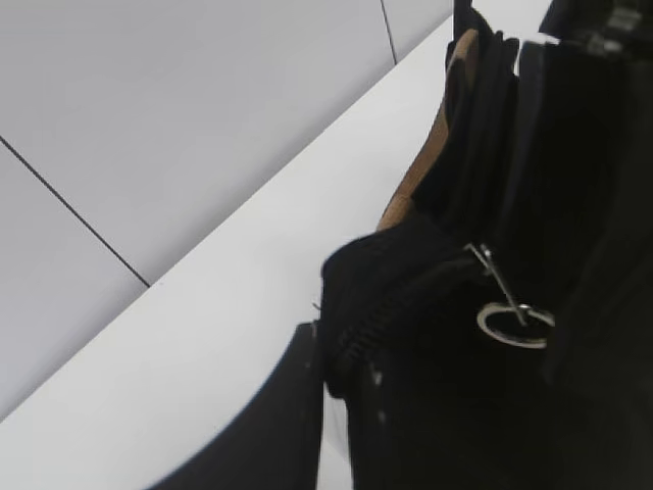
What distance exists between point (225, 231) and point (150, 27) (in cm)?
17.8

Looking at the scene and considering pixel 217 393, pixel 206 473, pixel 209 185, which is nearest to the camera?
pixel 206 473

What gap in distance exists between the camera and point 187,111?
467 millimetres

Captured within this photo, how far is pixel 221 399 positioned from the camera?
344 mm

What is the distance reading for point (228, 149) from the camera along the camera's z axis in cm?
50.9

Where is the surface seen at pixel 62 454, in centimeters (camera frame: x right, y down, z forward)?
(-18.8, 15.7, 35.5)

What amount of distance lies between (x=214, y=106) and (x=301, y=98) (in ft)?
0.332

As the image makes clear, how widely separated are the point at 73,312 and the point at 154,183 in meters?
0.142

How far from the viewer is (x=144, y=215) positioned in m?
0.484

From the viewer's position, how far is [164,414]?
35.1 cm

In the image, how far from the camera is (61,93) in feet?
1.298

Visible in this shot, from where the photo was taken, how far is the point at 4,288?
43.6 centimetres

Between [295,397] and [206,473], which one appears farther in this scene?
[295,397]

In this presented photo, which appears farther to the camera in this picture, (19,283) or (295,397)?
(19,283)

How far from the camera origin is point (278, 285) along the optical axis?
1.290 feet

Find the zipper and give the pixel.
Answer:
(494, 276)

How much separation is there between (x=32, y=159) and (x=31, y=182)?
2.1cm

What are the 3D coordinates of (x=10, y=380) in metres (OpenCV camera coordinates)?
(-0.274, 0.128, 0.434)
